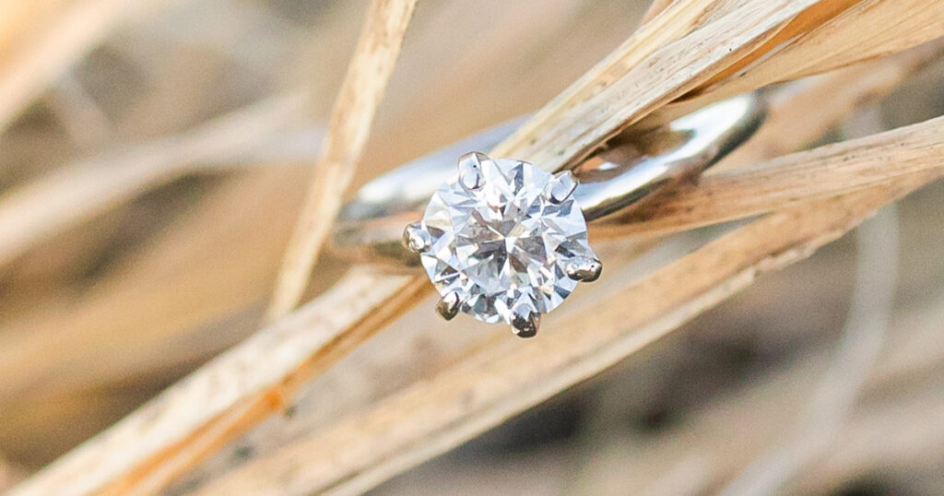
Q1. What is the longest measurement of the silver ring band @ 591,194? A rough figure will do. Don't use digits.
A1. Two centimetres

